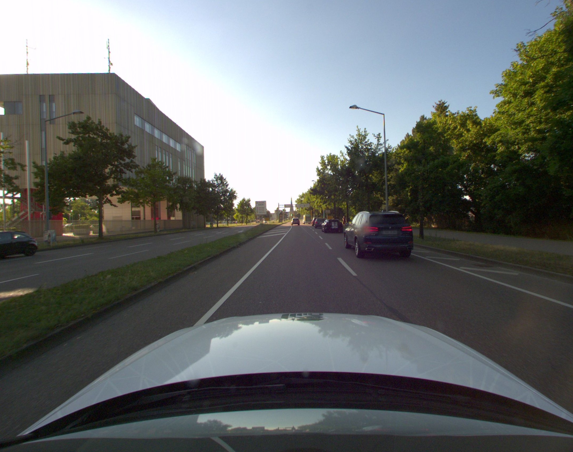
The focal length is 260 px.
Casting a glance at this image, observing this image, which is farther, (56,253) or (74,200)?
(74,200)

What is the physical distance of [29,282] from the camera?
712 cm

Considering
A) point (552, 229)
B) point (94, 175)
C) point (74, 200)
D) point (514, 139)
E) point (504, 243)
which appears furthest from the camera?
point (74, 200)

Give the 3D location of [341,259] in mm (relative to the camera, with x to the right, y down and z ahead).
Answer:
(2021, 1173, 9313)

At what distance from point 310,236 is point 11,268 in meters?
16.2

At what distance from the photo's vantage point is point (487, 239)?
42.5 ft

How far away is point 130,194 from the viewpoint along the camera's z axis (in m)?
32.2

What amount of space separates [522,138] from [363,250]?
1102 centimetres

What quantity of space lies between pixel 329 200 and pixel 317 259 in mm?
43068

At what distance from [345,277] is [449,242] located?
901 centimetres

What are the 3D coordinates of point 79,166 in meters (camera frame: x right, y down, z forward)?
(-17.60, -5.02, 22.70)

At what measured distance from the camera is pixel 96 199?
1070 inches

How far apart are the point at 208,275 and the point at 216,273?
0.72 ft

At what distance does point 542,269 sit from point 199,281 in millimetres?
8445

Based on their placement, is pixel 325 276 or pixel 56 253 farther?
pixel 56 253

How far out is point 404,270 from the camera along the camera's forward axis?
7061mm

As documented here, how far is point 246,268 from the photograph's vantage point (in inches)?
314

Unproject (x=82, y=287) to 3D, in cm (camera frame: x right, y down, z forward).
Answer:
(-399, 117, 531)

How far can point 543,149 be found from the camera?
6742mm

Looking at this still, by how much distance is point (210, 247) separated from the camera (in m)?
11.9

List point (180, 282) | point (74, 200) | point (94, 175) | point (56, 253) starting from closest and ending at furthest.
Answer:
point (180, 282), point (56, 253), point (94, 175), point (74, 200)

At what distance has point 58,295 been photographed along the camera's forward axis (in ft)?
15.5

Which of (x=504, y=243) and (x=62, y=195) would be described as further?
(x=62, y=195)
